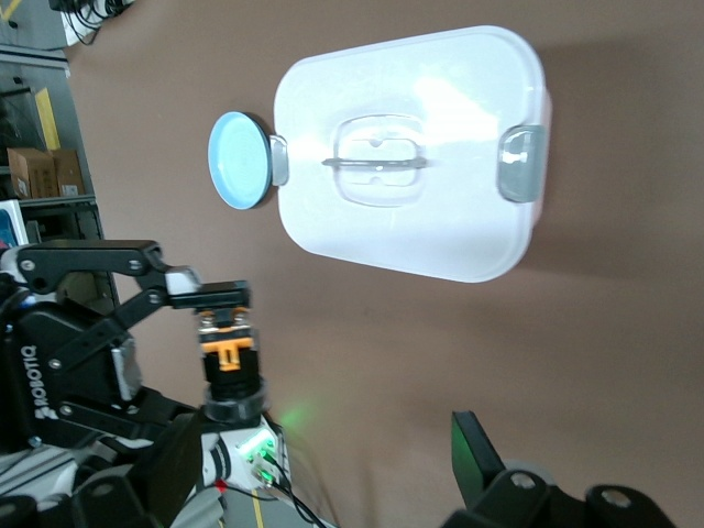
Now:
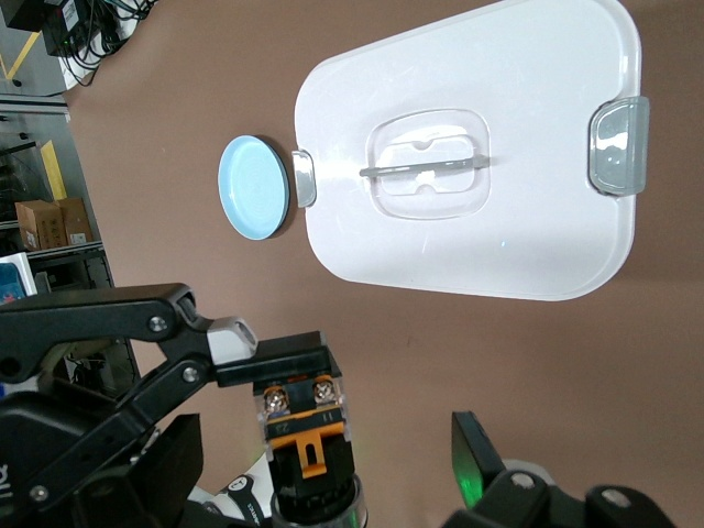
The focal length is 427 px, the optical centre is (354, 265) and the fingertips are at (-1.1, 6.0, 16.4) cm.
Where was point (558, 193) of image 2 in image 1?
[475, 195]
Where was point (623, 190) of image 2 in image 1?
[521, 198]
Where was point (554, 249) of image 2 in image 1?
[470, 240]
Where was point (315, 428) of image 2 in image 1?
[231, 339]
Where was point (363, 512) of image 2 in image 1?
[264, 401]
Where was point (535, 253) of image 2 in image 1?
[455, 242]
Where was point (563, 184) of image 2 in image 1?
[479, 188]
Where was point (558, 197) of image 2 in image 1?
[474, 198]
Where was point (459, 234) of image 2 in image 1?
[400, 221]
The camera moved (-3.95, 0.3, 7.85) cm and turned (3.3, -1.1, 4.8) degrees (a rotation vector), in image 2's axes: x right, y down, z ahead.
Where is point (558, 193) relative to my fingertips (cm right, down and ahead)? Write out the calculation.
In image 1: (475, 195)
Lens distortion: small
Corrected for the turn = (475, 195) rotated by (-3.3, 1.1, -4.8) degrees = (478, 210)
Disparity in x = 478 - 558 = -80 px
Pixels from centre = 478 - 354 = 124 px
Depth = (focal length · move right - pixels from centre · move ahead) / disparity = (427 · (-3.95) - 124 · 7.85) / (-80) = (-1686.65 - 973.4) / (-80) = -2660.05 / (-80) = 33.3 cm
Right of the camera ≈ 16.0 cm
Down from the camera ≈ -5.7 cm
Offset = (right, down, depth) - fingertips = (16.0, -5.7, 33.3) - (-1.1, 6.0, 16.4) = (17.1, -11.7, 16.9) cm
Between the fingers? no
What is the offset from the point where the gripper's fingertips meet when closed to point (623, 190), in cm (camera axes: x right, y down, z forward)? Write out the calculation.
In image 1: (521, 198)
Lens distortion: small
Corrected for the turn = (521, 198) rotated by (-3.3, 1.1, -4.8) degrees = (524, 209)
Disparity in x = 524 - 623 = -99 px
Pixels from centre = 524 - 354 = 170 px
Depth = (focal length · move right - pixels from centre · move ahead) / disparity = (427 · (-3.95) - 170 · 7.85) / (-99) = (-1686.65 - 1334.5) / (-99) = -3021.15 / (-99) = 30.5 cm
Right of the camera ≈ 19.4 cm
Down from the camera ≈ -5.4 cm
Offset = (right, down, depth) - fingertips = (19.4, -5.4, 30.5) - (-1.1, 6.0, 16.4) = (20.5, -11.4, 14.1) cm
Between the fingers? no
